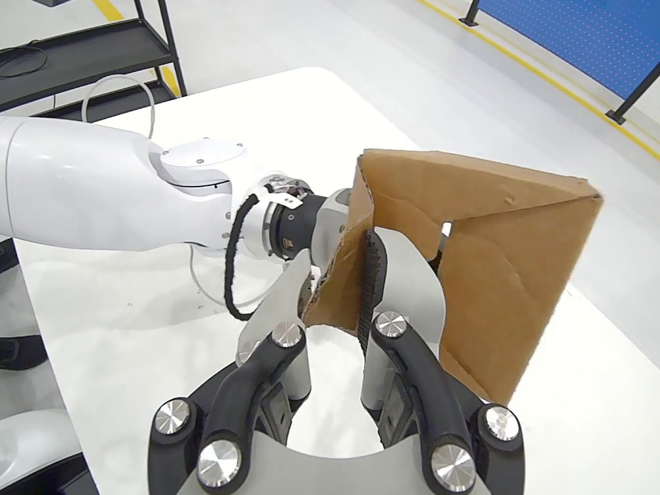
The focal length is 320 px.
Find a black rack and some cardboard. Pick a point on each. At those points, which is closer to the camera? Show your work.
Black rack: pixel (81, 57), depth ~ 109.7 cm
Cardboard: pixel (520, 226), depth ~ 11.0 cm
Compare the depths: 11.0 < 109.7
Answer: cardboard
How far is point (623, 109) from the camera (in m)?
1.990
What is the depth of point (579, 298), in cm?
43.5
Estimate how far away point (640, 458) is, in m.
0.330
